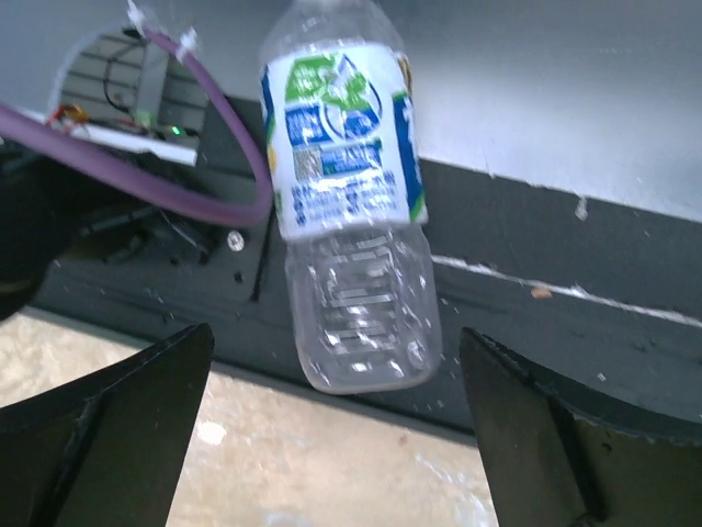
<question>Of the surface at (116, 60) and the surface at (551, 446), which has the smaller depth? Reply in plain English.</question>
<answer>Of the surface at (116, 60) and the surface at (551, 446), the one in front from the camera's view is the surface at (551, 446).</answer>
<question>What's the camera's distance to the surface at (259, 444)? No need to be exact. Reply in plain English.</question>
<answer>Along the camera's viewing axis, the surface at (259, 444) is 0.26 m out.</answer>
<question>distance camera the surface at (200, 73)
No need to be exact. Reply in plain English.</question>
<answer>Measured from the camera, the surface at (200, 73) is 0.24 m away.</answer>
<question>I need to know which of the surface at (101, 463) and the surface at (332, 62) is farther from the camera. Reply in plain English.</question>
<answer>Of the surface at (101, 463) and the surface at (332, 62), the one sitting further away is the surface at (332, 62).</answer>
